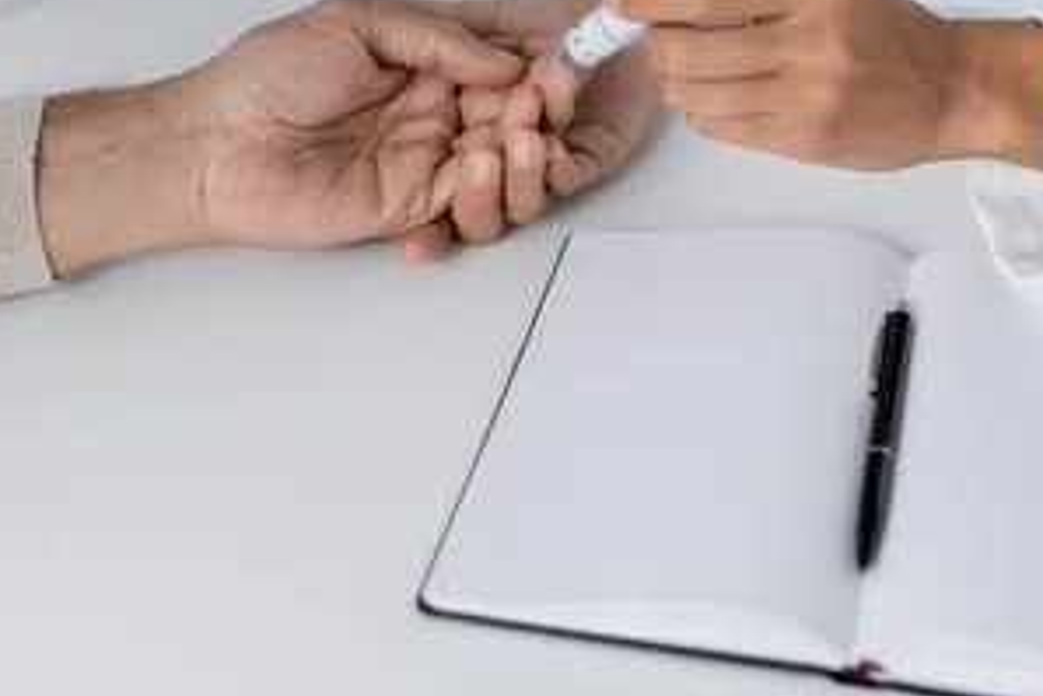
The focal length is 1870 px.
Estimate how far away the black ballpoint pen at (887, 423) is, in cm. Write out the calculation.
Opposite edges: (899, 305), (864, 571)
Actual size parallel to the image plane ≈ 11.2 cm
Size in the image = √((899 - 864)² + (571 - 305)²) = 268 px
Depth = focal length · actual size / size in the image = 1870 · 11.2 / 268 = 78.1 cm
